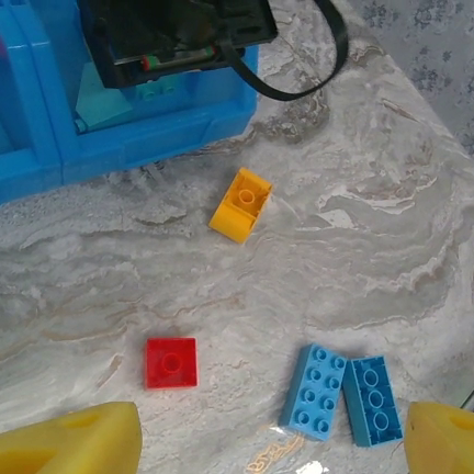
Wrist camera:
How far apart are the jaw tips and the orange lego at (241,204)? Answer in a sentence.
Right now, the orange lego at (241,204) is 265 millimeters from the gripper tips.

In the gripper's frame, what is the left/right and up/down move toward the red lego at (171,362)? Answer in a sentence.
To line the gripper up with the red lego at (171,362) in its own frame, it should move 64 millimeters to the left and 106 millimeters down.

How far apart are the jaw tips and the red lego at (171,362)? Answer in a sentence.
Right now, the red lego at (171,362) is 198 millimeters from the gripper tips.

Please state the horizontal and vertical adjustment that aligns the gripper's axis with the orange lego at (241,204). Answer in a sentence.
To center the orange lego at (241,204) on the tool axis, the gripper moves 24 millimeters to the left and 34 millimeters down.

